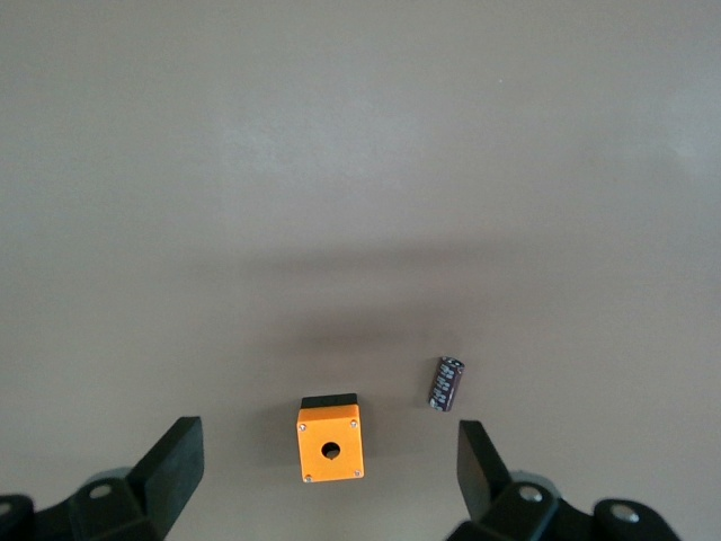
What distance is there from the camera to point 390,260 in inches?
20.91

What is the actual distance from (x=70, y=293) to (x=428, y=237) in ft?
1.426

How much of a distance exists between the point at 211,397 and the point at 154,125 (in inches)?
13.08

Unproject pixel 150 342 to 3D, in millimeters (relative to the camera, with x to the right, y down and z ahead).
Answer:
(-262, 86, 533)

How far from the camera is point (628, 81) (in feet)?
1.664

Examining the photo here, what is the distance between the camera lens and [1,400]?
0.536m

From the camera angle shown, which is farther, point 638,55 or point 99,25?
point 638,55

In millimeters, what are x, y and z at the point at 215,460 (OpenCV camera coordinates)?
(-193, 246, 567)

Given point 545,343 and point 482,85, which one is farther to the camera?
point 545,343

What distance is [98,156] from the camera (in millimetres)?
490

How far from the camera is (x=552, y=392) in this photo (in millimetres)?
575

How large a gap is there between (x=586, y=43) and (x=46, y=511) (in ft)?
1.992

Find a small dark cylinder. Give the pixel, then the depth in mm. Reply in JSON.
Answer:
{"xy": [447, 382], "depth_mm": 539}

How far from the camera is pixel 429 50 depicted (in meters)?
0.489

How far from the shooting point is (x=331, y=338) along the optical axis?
54.5cm

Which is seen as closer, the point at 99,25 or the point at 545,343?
the point at 99,25

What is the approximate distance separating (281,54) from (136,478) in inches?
18.64

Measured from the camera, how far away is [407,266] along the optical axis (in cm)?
53.3
